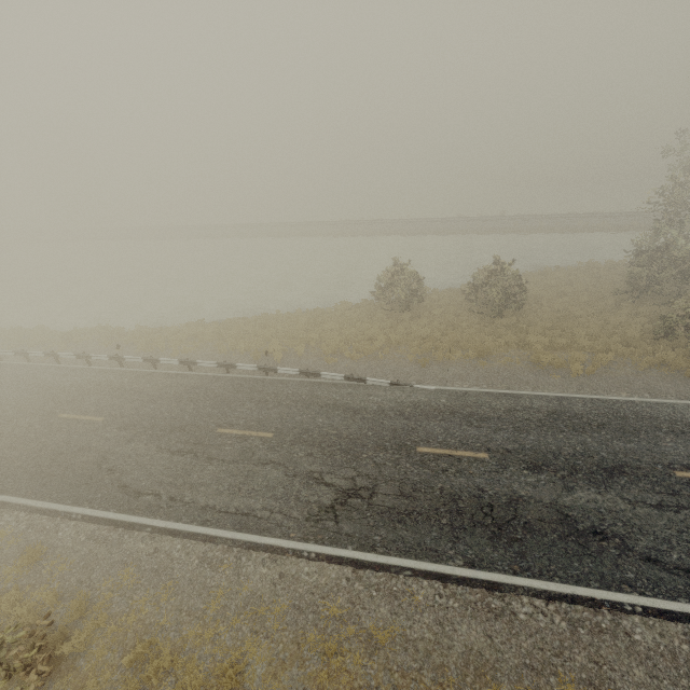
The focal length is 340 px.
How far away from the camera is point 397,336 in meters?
17.9

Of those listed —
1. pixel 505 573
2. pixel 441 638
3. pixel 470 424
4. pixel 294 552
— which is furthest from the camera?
pixel 470 424

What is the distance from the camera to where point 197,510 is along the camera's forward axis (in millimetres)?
10297

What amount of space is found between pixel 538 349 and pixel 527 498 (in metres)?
8.64

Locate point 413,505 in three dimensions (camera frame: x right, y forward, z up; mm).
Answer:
(1961, 9883, -4586)

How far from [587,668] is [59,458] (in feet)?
53.4

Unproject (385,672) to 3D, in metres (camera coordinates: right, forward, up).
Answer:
(0.82, 7.02, -6.66)

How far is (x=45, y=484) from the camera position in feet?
37.9

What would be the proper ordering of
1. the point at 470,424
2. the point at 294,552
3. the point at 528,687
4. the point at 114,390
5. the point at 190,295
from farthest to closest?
the point at 190,295 > the point at 114,390 > the point at 470,424 > the point at 294,552 > the point at 528,687

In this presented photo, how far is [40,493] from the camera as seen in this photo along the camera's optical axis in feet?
37.0

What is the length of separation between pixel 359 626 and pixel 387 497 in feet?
10.4

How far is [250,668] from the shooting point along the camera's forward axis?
7.22 meters

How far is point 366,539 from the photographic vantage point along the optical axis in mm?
9188

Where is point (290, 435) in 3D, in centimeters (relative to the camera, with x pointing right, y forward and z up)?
(-198, 1257, -328)

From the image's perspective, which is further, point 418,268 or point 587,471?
point 418,268

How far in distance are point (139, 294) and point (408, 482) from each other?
28427 millimetres

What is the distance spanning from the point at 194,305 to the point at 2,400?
12.5 m

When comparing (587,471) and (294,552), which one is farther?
(587,471)

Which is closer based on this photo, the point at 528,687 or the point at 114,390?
the point at 528,687

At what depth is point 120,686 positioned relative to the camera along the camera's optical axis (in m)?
7.15
